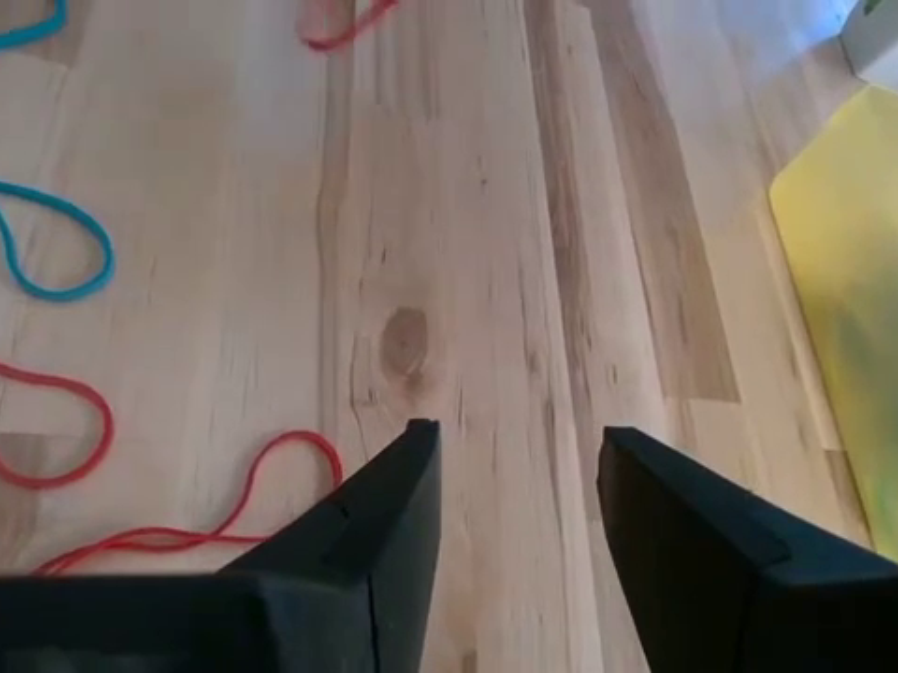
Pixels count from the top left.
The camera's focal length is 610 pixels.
### How much do I need to move up or down, in my own frame, to center the gripper on the yellow bin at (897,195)?
Up by 0.021 m

### What distance separates the yellow bin from the camera?
0.269 m

### I need to line up with the yellow bin. How far sideways?
Right by 0.179 m

